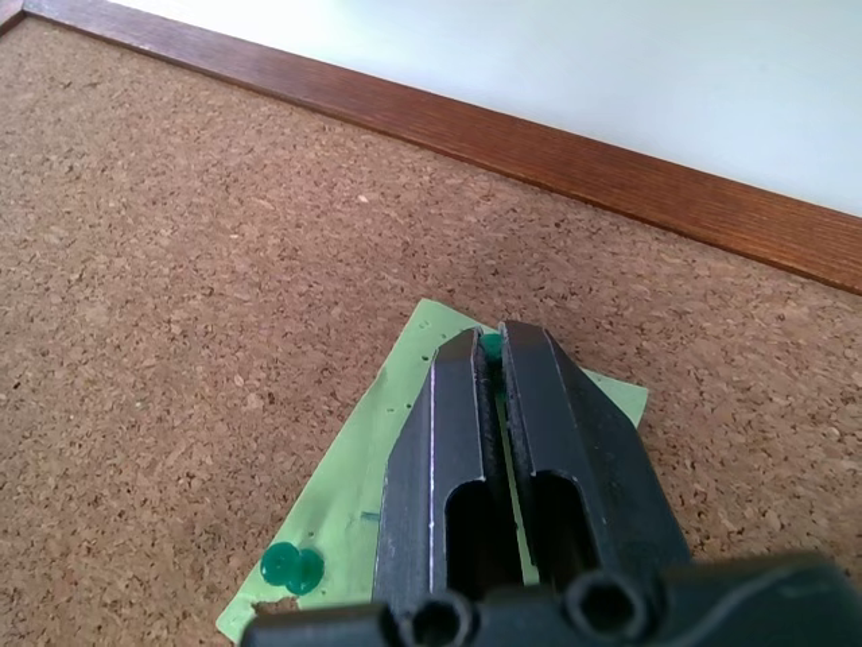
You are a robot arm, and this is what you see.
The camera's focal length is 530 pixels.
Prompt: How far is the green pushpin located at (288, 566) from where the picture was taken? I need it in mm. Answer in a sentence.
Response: The green pushpin located at (288, 566) appears at a camera distance of 101 millimeters.

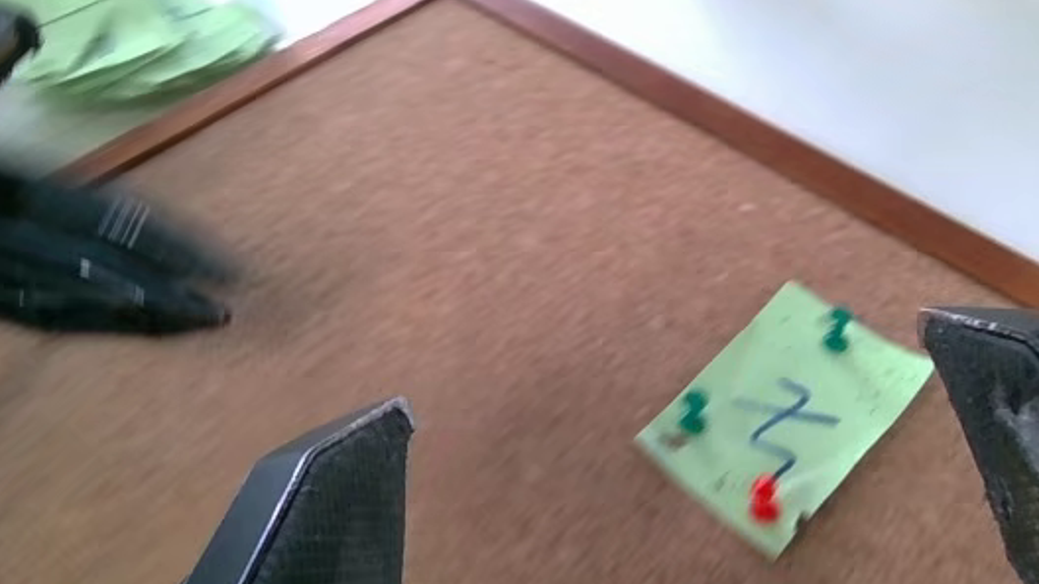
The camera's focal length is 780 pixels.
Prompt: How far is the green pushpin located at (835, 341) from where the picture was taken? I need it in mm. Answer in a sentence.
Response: The green pushpin located at (835, 341) appears at a camera distance of 240 millimeters.

